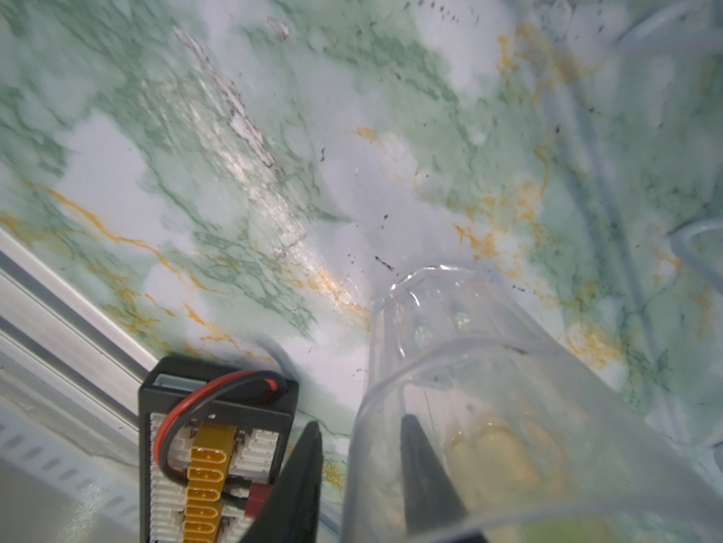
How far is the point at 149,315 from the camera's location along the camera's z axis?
5.39 inches

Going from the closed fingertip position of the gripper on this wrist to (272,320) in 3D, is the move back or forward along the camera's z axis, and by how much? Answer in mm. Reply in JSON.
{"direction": "forward", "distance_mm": 43}

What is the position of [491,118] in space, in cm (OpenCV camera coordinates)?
(4.4, -4.9, 10.2)

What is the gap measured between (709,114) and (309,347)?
0.172 meters

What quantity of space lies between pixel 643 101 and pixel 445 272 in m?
0.084

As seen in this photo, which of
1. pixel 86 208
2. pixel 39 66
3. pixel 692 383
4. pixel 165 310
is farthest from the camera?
pixel 692 383

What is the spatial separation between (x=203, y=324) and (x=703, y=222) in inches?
8.33

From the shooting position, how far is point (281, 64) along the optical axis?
0.095 meters

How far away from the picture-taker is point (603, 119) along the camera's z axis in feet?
0.336

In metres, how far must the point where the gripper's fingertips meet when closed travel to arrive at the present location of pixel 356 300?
0.053

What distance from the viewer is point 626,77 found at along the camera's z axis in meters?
0.097

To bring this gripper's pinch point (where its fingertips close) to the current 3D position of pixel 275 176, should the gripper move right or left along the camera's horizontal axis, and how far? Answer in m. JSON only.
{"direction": "left", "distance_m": 0.030}

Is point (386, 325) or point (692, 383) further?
point (692, 383)

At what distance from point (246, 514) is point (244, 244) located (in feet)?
0.401

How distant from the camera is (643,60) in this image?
0.095m

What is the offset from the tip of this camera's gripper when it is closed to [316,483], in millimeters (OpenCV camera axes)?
(-13, 14, 1)

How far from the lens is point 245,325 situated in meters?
0.140

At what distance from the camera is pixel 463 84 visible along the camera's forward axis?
9.8 cm

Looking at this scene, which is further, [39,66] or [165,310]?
[165,310]

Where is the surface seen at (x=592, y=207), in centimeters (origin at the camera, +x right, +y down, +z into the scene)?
(8.8, -2.3, 11.6)

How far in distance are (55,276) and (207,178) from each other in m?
0.083

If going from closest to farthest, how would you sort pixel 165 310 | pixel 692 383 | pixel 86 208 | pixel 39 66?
pixel 39 66 < pixel 86 208 < pixel 165 310 < pixel 692 383

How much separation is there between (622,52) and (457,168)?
0.190 ft

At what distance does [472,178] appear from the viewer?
0.364 feet

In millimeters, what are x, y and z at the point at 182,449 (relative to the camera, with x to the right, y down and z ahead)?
(-81, 76, 139)

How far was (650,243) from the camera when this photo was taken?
123mm

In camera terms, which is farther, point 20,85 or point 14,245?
point 14,245
